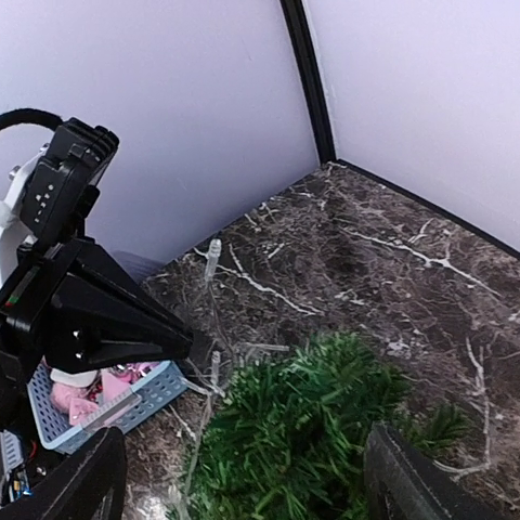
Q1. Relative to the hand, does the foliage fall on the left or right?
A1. right

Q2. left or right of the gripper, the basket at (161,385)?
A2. left

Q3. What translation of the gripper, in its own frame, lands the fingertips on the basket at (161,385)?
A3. left 10.5 cm; down 24.3 cm; forward 26.8 cm

